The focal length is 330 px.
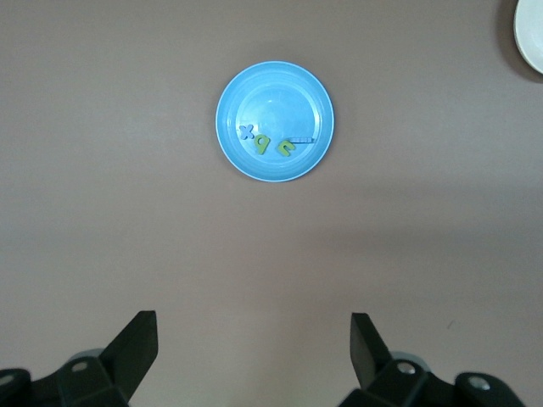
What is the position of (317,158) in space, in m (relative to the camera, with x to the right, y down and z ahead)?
(0.074, -0.084, 0.563)

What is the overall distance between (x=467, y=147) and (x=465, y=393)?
585 millimetres

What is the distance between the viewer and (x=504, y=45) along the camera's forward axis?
1.799 feet

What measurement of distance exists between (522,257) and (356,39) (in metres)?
0.499

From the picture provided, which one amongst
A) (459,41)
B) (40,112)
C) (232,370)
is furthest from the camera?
(232,370)

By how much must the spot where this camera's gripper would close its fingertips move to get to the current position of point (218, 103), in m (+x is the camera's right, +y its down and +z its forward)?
(-0.083, -0.236, 0.386)

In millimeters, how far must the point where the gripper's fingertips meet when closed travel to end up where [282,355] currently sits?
540

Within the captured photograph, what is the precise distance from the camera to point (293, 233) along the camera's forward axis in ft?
1.999

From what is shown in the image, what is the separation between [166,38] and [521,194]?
68.5 cm

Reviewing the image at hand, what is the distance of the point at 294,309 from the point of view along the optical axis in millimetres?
634

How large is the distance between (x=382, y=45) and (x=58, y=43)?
1.831 ft

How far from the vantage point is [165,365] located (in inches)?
26.09

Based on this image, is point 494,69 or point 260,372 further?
point 260,372

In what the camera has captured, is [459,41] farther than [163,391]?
No

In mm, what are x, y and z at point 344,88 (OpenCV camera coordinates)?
(122, -205, 565)

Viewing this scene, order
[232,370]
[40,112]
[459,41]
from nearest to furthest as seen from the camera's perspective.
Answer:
[459,41], [40,112], [232,370]

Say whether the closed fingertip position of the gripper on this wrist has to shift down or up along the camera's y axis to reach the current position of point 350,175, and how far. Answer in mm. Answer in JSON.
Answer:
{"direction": "up", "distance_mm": 118}

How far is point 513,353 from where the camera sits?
636 millimetres

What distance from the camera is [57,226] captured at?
0.620m

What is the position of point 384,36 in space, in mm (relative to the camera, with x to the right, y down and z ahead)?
(186, -289, 550)

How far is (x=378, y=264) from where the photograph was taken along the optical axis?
0.615 meters

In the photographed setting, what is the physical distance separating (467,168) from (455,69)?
17.2cm

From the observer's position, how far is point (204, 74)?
56.8cm

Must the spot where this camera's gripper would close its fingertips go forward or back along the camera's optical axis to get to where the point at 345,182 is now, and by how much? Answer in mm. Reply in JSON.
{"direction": "forward", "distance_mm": 427}

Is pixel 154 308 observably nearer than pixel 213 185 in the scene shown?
No

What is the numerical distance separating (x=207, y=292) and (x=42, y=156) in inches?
15.54

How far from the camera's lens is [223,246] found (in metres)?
0.617
